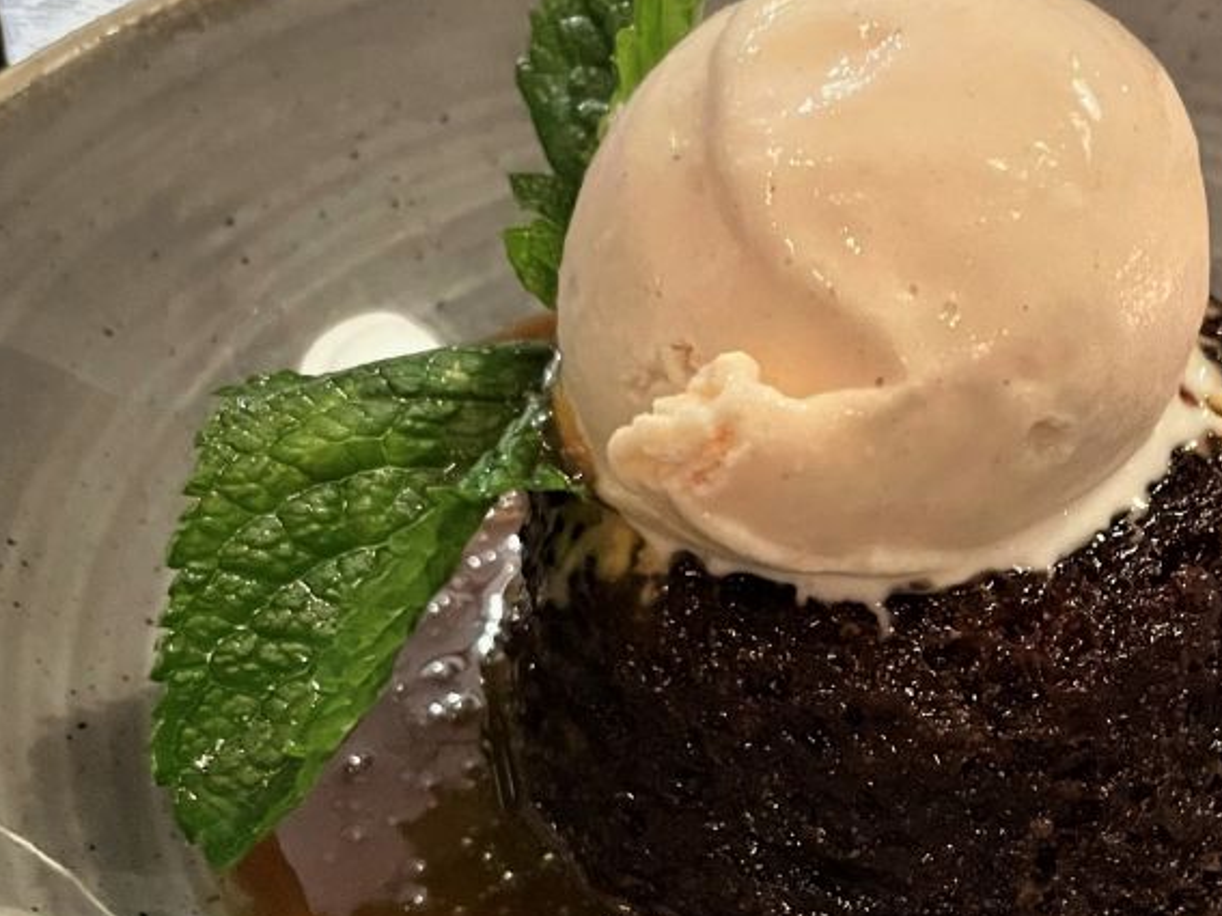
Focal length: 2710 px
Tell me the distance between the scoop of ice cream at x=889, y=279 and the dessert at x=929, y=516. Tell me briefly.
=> Roughly 2.1 cm in a straight line.
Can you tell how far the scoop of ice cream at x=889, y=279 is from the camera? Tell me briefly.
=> 21.0 cm or so.
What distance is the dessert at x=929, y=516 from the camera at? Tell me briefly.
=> I'd estimate 22.0 cm.
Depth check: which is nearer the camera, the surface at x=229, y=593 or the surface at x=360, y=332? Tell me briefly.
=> The surface at x=229, y=593, it seems.
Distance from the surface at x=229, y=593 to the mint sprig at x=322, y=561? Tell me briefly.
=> 0.8 cm
